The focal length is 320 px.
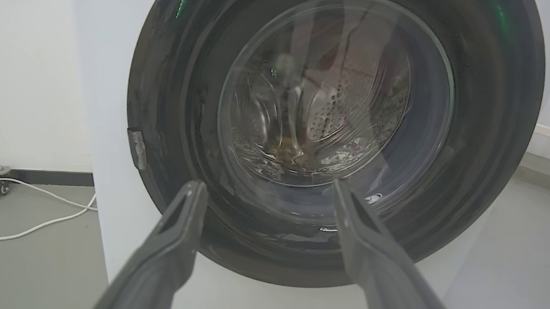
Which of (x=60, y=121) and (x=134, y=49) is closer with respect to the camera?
(x=134, y=49)

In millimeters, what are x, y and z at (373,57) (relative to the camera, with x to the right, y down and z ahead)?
(124, -122, 411)

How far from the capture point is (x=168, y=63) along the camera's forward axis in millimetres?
329

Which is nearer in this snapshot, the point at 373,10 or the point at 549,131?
the point at 373,10

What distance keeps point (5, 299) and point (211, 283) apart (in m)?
0.515

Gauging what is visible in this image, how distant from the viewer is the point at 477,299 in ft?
2.528

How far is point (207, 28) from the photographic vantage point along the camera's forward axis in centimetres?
32.6

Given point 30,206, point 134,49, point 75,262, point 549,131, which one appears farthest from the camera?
point 549,131

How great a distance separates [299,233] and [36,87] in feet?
2.959

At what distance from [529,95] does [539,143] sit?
1.391m

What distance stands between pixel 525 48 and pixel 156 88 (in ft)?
1.324

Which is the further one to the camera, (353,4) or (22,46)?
(22,46)

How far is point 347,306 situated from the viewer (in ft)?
1.908

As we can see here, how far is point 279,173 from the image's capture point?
476mm

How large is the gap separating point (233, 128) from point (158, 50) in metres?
0.131

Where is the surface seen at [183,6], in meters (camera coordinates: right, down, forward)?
(-0.086, -0.139, 0.309)

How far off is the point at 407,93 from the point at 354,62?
86 millimetres

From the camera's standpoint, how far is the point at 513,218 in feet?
3.647

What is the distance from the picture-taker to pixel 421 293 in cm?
6.2

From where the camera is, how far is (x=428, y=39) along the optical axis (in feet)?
1.224

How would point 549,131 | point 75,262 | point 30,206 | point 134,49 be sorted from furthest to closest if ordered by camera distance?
point 549,131
point 30,206
point 75,262
point 134,49

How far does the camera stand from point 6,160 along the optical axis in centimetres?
101.5

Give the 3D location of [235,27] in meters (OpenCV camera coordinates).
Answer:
(-0.040, -0.130, 0.336)
